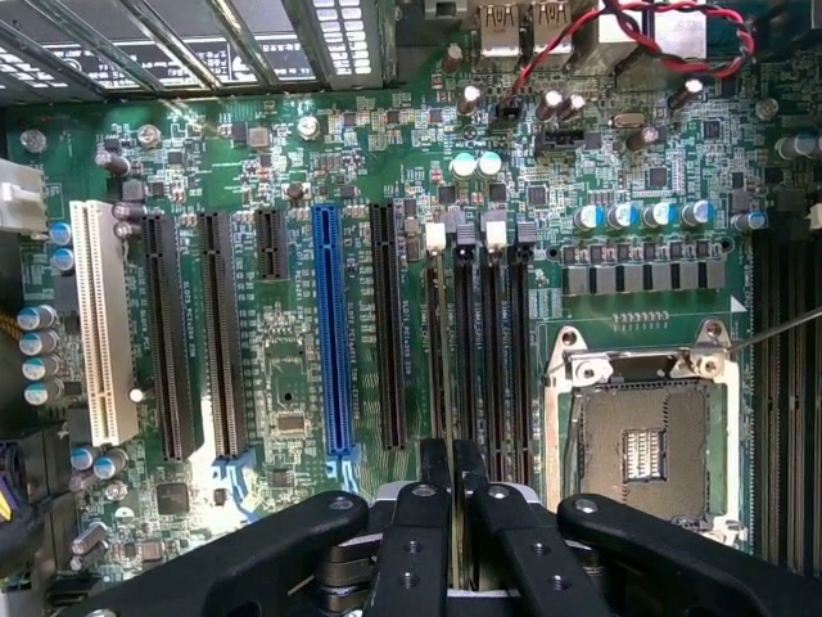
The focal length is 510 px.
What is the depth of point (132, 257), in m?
0.19
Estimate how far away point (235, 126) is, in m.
0.18
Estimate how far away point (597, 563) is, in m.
0.10
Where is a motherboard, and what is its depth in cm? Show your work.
Position in the image: (289, 288)
Edges: (29, 322), (752, 286)
Apparent span = √((752 − 29)² + (322 − 286)²) = 724 px
Actual span ≈ 27.0 cm
Distance = focal length × actual span ÷ apparent span = 510 × 27.0 ÷ 724 = 19.0 cm
